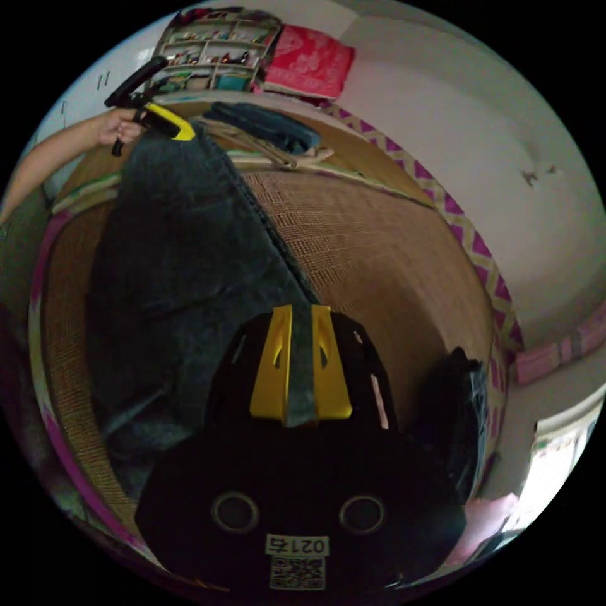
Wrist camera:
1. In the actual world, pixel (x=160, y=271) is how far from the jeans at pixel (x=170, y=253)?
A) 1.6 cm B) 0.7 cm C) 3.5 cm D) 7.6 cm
C
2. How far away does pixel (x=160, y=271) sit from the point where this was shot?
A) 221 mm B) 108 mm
A
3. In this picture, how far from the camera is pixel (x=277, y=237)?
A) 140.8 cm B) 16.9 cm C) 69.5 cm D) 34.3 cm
D
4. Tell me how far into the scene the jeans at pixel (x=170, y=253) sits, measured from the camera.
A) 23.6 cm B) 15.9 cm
A
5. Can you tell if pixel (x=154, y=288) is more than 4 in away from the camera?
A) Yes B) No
A
